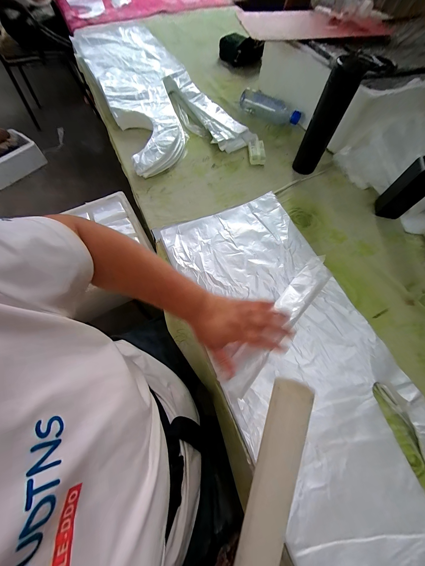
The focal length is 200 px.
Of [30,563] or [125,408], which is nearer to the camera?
[30,563]

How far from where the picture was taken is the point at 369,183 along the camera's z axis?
523mm

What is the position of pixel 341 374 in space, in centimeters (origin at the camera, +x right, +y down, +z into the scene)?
(22.5, 16.0, 35.5)

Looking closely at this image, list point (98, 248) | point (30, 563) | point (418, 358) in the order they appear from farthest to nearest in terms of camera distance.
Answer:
point (418, 358) > point (98, 248) > point (30, 563)

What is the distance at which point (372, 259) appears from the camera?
0.465 metres

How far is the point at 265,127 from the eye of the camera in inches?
26.74

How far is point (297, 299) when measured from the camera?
388mm

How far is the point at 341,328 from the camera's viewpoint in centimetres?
39.2

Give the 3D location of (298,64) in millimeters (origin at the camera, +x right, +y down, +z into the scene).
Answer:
(247, -629, 585)

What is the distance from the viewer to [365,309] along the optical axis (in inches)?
16.56

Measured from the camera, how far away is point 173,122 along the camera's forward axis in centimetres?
60.9

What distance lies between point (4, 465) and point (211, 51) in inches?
49.64

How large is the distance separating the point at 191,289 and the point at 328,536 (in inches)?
15.03

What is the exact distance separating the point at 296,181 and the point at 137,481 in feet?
2.220

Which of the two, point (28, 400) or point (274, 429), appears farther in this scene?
point (274, 429)

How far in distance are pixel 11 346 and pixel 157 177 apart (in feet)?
1.760

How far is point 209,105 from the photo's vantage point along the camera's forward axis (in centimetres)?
66.7

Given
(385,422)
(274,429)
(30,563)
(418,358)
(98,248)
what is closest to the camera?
(30,563)

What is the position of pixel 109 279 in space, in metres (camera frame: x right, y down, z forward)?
(-0.153, -0.006, 0.302)

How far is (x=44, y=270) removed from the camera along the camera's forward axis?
21.6 cm

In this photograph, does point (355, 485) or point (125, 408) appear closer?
point (125, 408)

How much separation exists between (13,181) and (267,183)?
176.7 centimetres

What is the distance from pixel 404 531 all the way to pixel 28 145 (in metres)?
2.148
